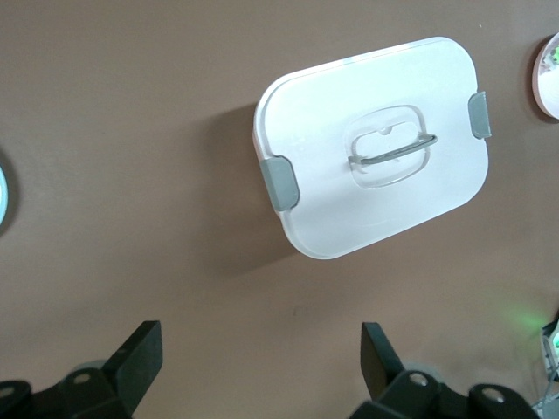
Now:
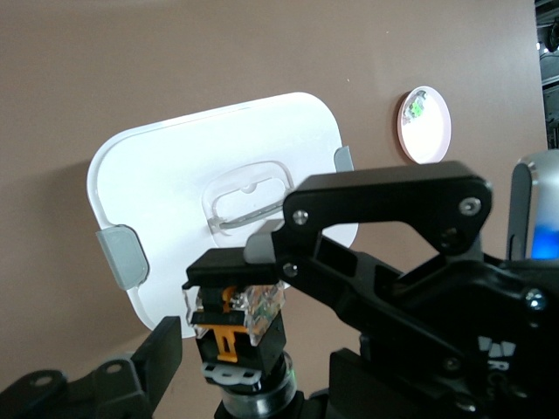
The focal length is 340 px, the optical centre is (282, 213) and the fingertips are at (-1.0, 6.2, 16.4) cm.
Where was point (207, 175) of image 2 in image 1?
[349, 117]
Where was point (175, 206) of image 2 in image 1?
[322, 143]
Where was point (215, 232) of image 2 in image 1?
[353, 169]
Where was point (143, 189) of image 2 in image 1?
[299, 127]
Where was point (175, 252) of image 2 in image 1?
[320, 183]
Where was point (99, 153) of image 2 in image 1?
[266, 93]
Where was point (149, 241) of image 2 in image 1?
[301, 172]
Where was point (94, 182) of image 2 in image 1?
[262, 118]
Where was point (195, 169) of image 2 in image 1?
[340, 111]
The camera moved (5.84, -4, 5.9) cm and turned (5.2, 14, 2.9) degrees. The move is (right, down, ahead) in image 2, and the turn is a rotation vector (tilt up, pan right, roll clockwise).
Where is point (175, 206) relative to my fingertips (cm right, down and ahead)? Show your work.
Match in image 1: (322, 143)
Lens distortion: small
With the camera's turn undone = (322, 143) rotated by (-5.2, -14, -2.9) degrees = (236, 175)
Shift in x = 236 - 175 = 61 px
Pixels from centre = 236 - 282 = -46 px
Depth = (focal length * move right - pixels from centre * move ahead) / shift = (340 * 5.84 - (-46) * 5.9) / 61 = (1985.6 - (-271.4)) / 61 = 2257 / 61 = 37.0 cm
Right of the camera = (x - centre x) * depth / focal length = (175 - 282) * 37.0 / 340 = -11.6 cm
Down from the camera = (y - centre y) * depth / focal length = (206 - 213) * 37.0 / 340 = -0.8 cm
Offset = (right, down, depth) - fingertips = (-11.6, -0.8, 37.0) - (-1.0, 6.2, 16.4) = (-10.6, -7.0, 20.6) cm
If I closed now, would that point be between the fingertips? no
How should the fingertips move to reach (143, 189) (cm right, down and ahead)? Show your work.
Match in image 1: (299, 127)
Lens distortion: small
With the camera's turn undone = (299, 127) rotated by (-5.2, -14, -2.9) degrees = (212, 159)
Shift in x = 212 - 143 = 69 px
Pixels from centre = 212 - 282 = -70 px
Depth = (focal length * move right - pixels from centre * move ahead) / shift = (340 * 5.84 - (-70) * 5.9) / 69 = (1985.6 - (-413)) / 69 = 2398.6 / 69 = 34.8 cm
Right of the camera = (x - centre x) * depth / focal length = (143 - 282) * 34.8 / 340 = -14.2 cm
Down from the camera = (y - centre y) * depth / focal length = (189 - 213) * 34.8 / 340 = -2.5 cm
Offset = (right, down, depth) - fingertips = (-14.2, -2.5, 34.8) - (-1.0, 6.2, 16.4) = (-13.2, -8.7, 18.4) cm
If I closed now, would that point be between the fingertips? no
